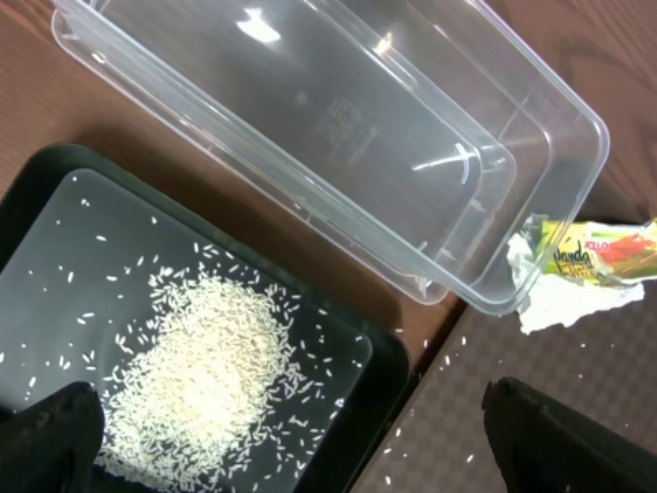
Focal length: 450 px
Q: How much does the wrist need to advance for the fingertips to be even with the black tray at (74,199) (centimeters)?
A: Approx. 19.3 centimeters.
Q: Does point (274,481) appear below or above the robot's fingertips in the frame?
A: In the frame, point (274,481) is below the robot's fingertips.
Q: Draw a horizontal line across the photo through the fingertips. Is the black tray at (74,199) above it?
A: Yes.
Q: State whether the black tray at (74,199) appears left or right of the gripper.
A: Confirmed: left.
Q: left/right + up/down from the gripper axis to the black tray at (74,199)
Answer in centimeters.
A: Shift 13.5 centimeters to the left and 2.4 centimeters down.
